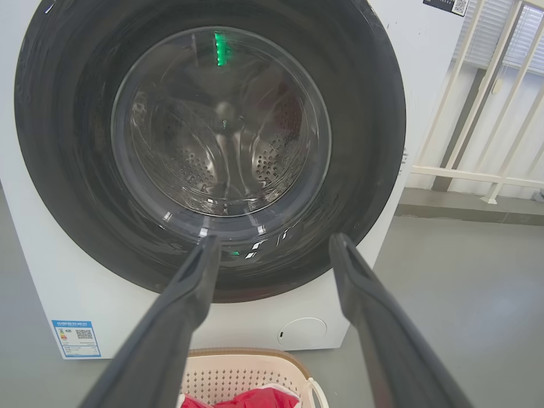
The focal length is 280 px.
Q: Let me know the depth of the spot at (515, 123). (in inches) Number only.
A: 48
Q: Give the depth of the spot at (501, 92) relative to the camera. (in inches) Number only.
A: 46
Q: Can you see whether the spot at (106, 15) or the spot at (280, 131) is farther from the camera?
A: spot at (280, 131)
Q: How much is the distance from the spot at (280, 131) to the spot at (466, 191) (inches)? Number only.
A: 59
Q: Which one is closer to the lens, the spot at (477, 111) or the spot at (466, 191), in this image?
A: spot at (477, 111)
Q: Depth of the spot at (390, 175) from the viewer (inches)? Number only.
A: 15
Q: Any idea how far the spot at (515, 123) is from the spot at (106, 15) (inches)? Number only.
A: 64
